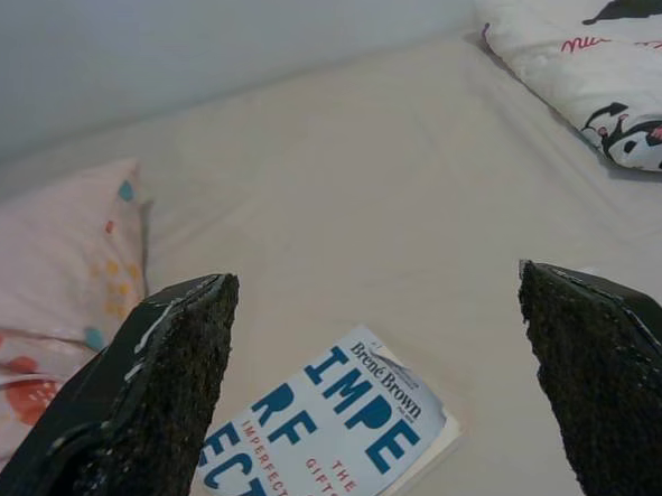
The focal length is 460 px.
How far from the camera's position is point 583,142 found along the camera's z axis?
0.588 meters

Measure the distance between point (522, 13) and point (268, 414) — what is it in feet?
2.477

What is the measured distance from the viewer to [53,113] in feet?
3.061

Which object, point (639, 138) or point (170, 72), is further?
point (170, 72)

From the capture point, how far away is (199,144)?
0.831 m

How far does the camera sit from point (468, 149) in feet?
2.105

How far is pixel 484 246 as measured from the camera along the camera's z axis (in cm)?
51.0

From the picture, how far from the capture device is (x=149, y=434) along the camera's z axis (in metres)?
0.064

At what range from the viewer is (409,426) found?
0.369 meters

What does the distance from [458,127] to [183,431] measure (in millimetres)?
682

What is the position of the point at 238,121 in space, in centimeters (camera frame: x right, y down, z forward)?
(-17.3, -23.6, 85.9)

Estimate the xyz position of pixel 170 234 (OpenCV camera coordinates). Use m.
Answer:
(-0.229, -0.019, 0.659)

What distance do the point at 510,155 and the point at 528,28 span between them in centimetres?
28.3

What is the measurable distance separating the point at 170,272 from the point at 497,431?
427 millimetres

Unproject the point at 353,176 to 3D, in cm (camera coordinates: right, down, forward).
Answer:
(3.3, -10.2, 66.0)

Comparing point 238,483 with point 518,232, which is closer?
point 238,483

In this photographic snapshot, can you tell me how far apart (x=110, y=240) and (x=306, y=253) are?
22.5 centimetres

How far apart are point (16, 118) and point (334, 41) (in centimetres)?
66.3

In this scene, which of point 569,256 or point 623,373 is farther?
point 569,256

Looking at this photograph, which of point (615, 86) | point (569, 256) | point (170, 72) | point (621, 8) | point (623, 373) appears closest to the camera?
point (623, 373)

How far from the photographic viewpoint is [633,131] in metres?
0.516

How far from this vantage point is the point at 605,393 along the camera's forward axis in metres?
0.073

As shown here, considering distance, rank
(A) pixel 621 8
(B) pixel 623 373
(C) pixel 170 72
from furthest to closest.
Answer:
(C) pixel 170 72, (A) pixel 621 8, (B) pixel 623 373
